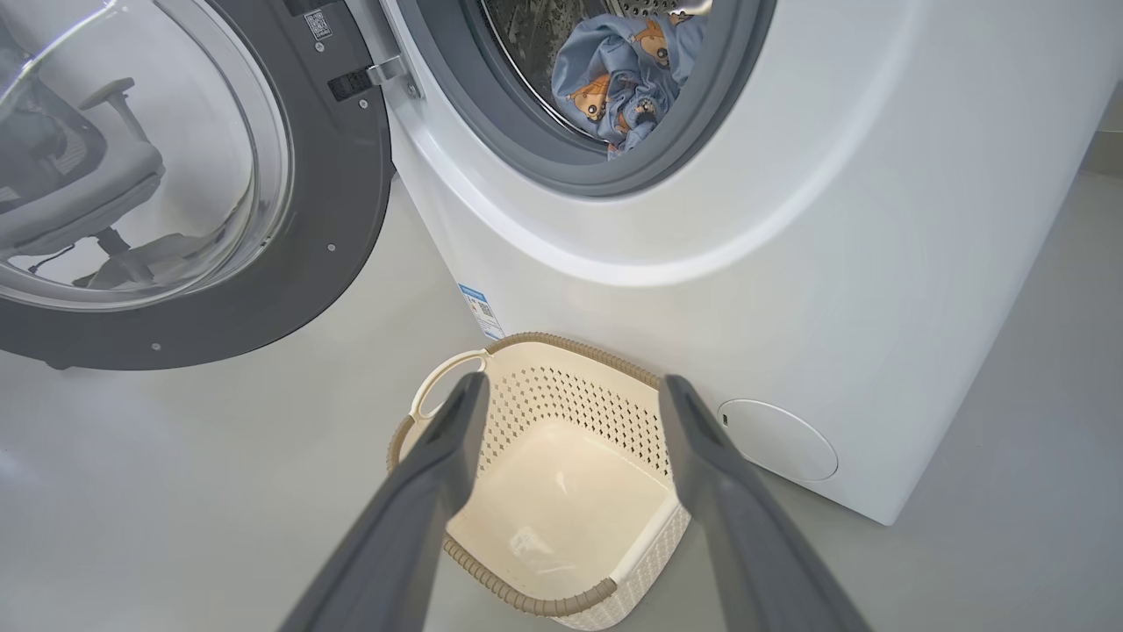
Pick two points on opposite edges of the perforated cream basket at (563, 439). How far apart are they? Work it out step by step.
Real size ≈ 22.7 cm
Opposite edges: (483, 584), (610, 355)
Apparent size = √((610 − 483)² + (584 − 355)²) = 262 px
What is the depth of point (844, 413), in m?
0.298
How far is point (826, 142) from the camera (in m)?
0.209
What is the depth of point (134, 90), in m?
0.313
